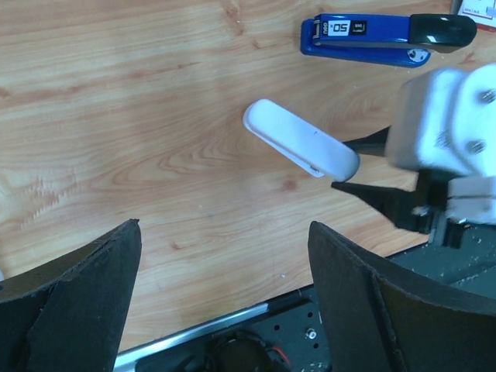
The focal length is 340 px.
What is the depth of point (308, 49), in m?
0.325
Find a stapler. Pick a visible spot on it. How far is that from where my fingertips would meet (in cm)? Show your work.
Where the fingertips would meet: pixel (223, 228), depth ≈ 14.9 cm
Stapler: pixel (393, 40), depth ≈ 30.0 cm
Forward = object depth - fingertip depth = 30.0 - 14.9 = 15.1 cm
Right of the fingertips ≈ 15.2 cm
Down from the fingertips ≈ -15.2 cm
Distance = √(forward² + right² + down²) = √(15.1² + 15.2² + (-15.2)²) = 26.3 cm
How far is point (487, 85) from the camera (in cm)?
12.7
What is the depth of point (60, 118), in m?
0.284
